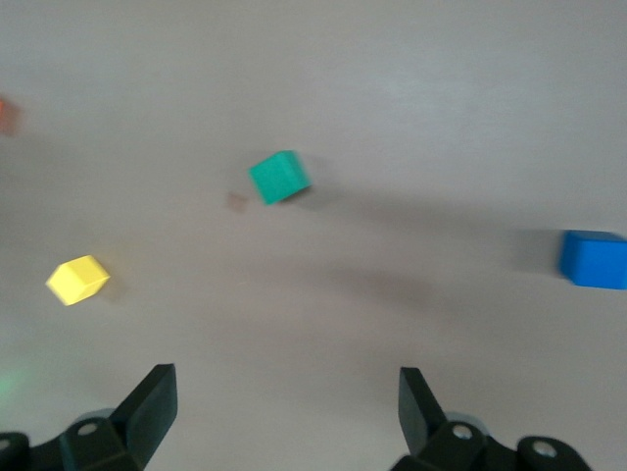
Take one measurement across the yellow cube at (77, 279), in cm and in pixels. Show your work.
Actual size ≈ 6.5 cm
Edges: (64, 263), (91, 295)
Size in pixels = √((91 − 64)² + (295 − 263)²) = 42 px
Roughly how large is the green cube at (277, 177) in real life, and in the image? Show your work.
Actual size ≈ 6.5 cm
Edges: (256, 189), (302, 165)
Size in pixels = √((302 − 256)² + (189 − 165)²) = 52 px
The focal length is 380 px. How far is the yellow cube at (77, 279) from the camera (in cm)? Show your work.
Distance from the camera = focal length × actual size ÷ size in pixels = 380 × 6.5 ÷ 42 = 58.8 cm
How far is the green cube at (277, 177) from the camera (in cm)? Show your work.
Distance from the camera = focal length × actual size ÷ size in pixels = 380 × 6.5 ÷ 52 = 47.5 cm
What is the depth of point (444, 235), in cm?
45.8
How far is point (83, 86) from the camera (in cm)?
53.8
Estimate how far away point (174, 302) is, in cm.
58.7
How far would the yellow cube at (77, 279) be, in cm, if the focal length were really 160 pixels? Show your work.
Distance from the camera = focal length × actual size ÷ size in pixels = 160 × 6.5 ÷ 42 = 24.8 cm
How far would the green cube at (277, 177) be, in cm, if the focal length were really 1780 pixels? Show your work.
Distance from the camera = focal length × actual size ÷ size in pixels = 1780 × 6.5 ÷ 52 = 222.5 cm
